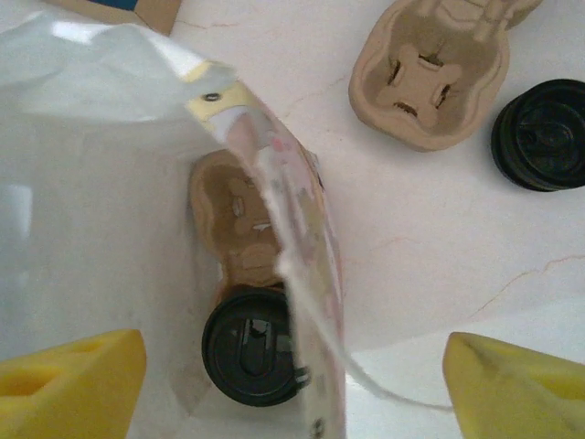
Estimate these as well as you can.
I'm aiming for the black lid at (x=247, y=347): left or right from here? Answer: Left.
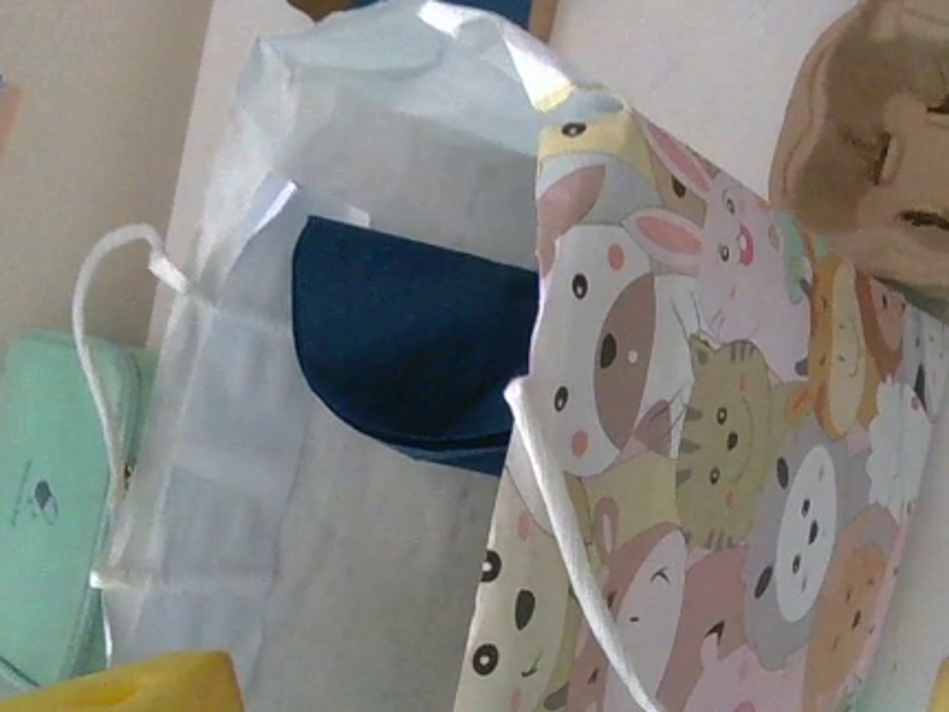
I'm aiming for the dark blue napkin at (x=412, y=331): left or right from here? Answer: Left.
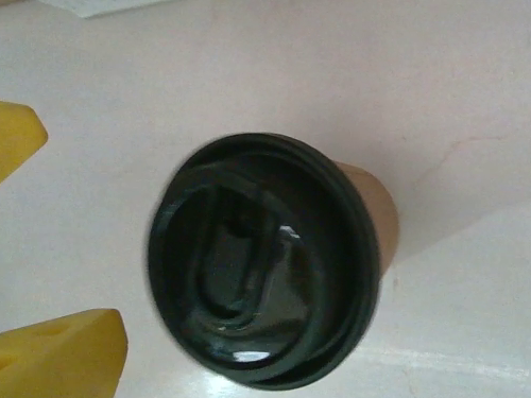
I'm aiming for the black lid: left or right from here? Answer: Left.
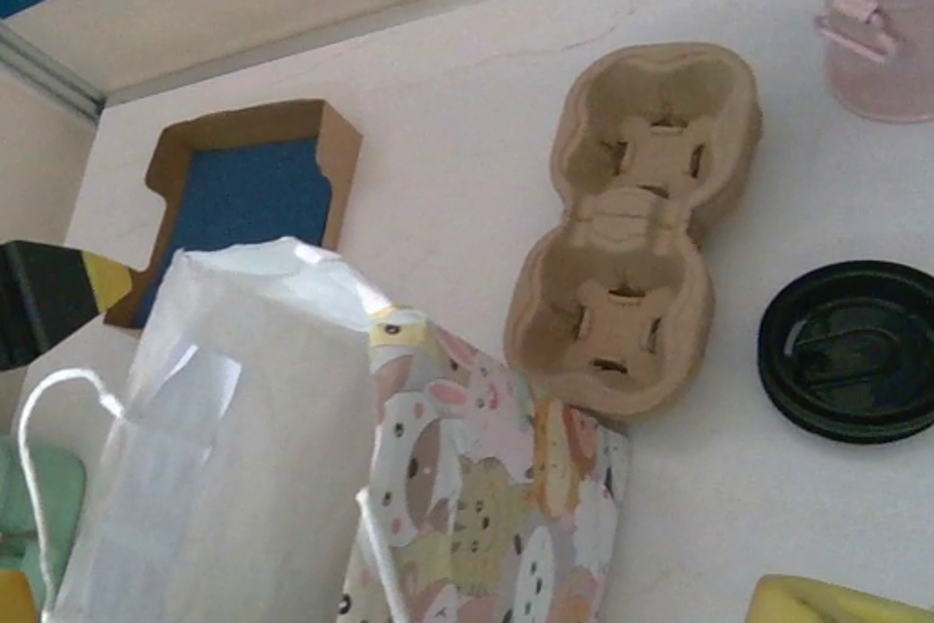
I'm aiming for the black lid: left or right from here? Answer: Right.
